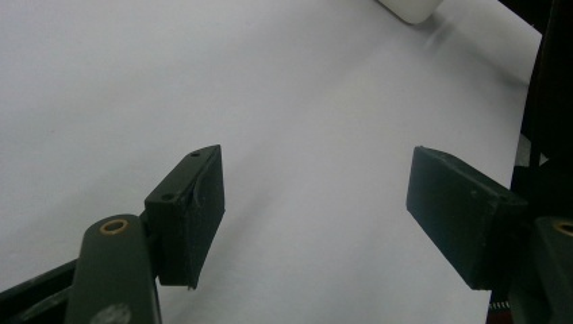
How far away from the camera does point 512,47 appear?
381mm

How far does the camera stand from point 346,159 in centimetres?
19.9

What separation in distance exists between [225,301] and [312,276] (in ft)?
0.15

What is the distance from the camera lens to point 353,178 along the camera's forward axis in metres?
0.19

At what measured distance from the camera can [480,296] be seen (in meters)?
0.18

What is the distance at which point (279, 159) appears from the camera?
0.18 metres

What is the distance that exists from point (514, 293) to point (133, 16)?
9.34 inches

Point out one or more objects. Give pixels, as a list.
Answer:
- tray [412,7]

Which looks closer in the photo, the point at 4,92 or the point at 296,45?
the point at 4,92

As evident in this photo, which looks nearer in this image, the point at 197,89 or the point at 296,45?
the point at 197,89

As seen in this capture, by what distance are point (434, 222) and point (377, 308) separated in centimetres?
8.8

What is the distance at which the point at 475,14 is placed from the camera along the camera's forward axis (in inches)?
15.30

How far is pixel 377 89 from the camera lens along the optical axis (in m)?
0.25

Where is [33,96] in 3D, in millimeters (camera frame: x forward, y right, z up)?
(147, -128, 33)

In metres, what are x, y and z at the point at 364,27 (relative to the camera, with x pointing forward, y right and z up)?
(0.284, 0.075, 0.131)

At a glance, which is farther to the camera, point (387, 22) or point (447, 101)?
point (387, 22)

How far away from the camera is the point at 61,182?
13.4cm

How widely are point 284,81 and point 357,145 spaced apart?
0.229ft
